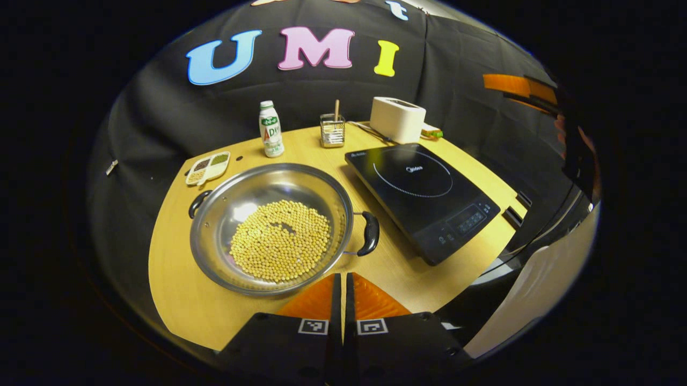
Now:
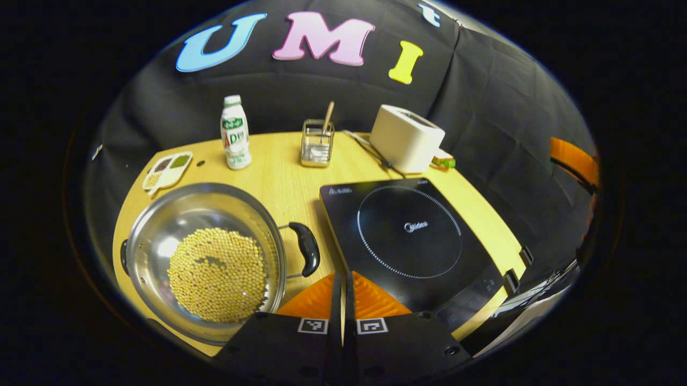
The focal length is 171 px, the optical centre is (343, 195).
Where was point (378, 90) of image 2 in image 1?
[369, 85]
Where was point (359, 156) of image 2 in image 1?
[365, 137]
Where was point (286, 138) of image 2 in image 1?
[305, 132]
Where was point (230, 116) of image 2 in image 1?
[268, 115]
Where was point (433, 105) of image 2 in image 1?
[418, 90]
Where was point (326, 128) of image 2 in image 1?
[337, 119]
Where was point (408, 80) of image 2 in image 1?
[391, 73]
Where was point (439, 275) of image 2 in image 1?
[438, 195]
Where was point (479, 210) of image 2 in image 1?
[468, 165]
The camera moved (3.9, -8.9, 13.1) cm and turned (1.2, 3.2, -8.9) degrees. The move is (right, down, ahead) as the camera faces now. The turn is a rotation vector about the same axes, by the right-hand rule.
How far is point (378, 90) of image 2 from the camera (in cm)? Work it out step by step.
Match in image 1: (369, 85)
Lens distortion: too large to triangulate
Depth ≈ 61.7 cm
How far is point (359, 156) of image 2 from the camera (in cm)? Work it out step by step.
Match in image 1: (365, 137)
Lens distortion: too large to triangulate
Depth ≈ 48.4 cm
